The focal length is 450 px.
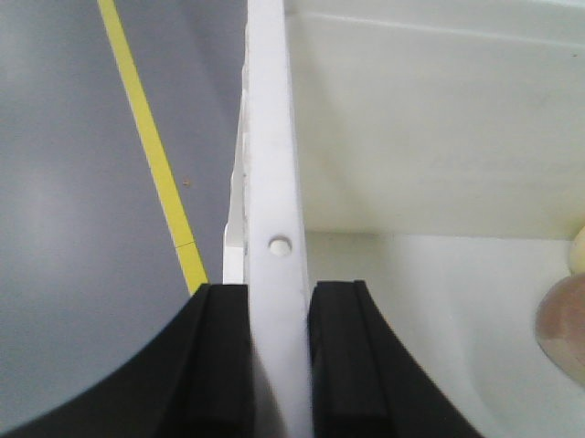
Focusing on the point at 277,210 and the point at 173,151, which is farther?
the point at 173,151

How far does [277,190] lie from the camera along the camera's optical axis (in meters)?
0.128

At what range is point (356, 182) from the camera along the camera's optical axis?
0.328 meters

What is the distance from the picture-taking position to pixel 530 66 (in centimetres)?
24.2

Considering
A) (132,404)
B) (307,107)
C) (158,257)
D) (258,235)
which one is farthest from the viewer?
(158,257)

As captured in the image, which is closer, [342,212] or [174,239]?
[342,212]

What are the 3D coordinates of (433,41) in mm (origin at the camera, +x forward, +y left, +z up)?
(226, -75, 79)

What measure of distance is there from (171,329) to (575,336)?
33.4cm

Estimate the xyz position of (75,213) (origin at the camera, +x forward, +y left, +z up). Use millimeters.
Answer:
(1248, 568, -39)

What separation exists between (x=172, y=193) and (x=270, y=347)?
4.229ft

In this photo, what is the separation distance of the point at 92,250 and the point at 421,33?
3.775 feet

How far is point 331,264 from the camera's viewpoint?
1.206 ft

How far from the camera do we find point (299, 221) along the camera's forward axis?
0.124m

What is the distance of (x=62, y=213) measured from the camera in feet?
4.075

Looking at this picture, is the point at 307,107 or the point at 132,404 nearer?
the point at 132,404

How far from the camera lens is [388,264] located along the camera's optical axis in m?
0.375

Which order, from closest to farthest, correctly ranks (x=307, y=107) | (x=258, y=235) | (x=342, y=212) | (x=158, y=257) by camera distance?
1. (x=258, y=235)
2. (x=307, y=107)
3. (x=342, y=212)
4. (x=158, y=257)

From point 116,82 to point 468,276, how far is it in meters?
1.485

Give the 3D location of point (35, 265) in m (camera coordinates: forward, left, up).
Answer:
(1.148, 0.623, -0.170)

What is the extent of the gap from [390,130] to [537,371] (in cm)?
22.1

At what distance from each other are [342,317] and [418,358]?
0.889ft

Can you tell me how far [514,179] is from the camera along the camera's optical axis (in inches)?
12.98

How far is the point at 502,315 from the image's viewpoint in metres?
0.363
